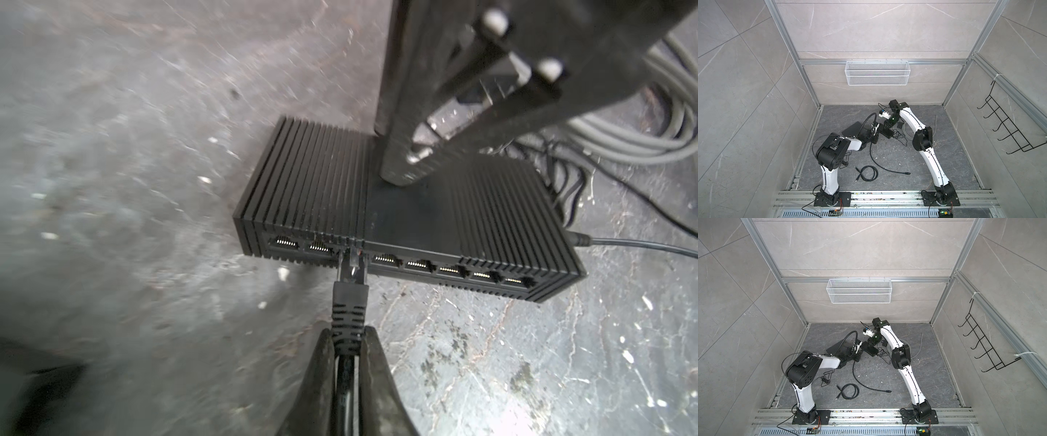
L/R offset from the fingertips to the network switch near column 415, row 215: 3.1 centimetres to the right
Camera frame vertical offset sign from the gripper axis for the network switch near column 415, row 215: up
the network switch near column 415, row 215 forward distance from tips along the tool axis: 3.1 centimetres
